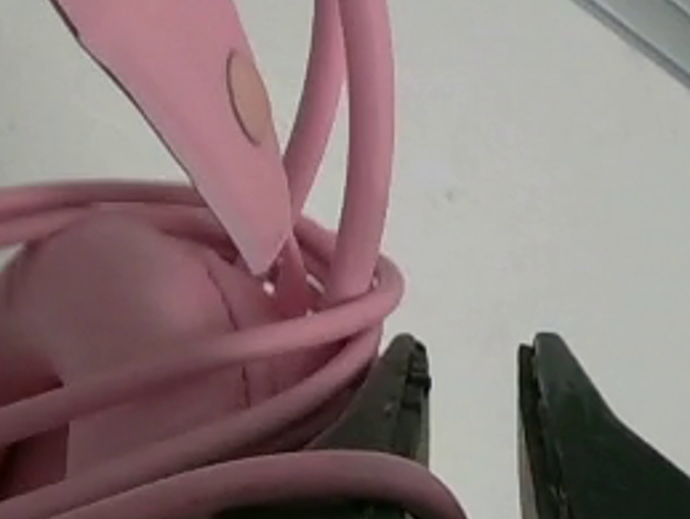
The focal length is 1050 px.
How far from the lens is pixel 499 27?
1.526ft

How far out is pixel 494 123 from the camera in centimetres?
46.1

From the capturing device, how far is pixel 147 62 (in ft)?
0.365

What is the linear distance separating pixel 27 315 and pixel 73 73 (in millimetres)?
259

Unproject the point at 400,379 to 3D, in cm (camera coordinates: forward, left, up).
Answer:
(12.2, -0.7, -1.4)

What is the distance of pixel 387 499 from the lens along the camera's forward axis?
0.089m

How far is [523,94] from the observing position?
467 millimetres

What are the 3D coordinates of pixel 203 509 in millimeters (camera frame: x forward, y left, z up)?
(93, 12, -21)

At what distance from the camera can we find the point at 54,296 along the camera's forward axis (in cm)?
14.7

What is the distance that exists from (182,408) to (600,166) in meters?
0.383

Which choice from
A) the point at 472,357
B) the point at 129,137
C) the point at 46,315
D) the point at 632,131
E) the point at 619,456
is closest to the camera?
the point at 619,456

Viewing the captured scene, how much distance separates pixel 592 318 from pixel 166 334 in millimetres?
364

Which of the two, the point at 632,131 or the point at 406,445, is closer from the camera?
the point at 406,445

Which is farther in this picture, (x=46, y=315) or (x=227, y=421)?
(x=46, y=315)

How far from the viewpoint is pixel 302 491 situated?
91 millimetres

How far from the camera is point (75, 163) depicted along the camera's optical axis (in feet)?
1.281

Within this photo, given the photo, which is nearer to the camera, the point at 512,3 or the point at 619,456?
the point at 619,456

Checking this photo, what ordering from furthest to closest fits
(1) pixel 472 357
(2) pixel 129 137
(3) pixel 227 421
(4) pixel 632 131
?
(4) pixel 632 131, (1) pixel 472 357, (2) pixel 129 137, (3) pixel 227 421

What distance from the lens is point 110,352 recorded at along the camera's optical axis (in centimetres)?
13.7

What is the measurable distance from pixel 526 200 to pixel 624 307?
7.1cm

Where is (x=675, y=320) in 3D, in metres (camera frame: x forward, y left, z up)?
(0.491, -0.159, -0.030)

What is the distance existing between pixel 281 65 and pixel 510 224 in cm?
12.2

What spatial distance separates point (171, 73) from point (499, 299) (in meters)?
0.353
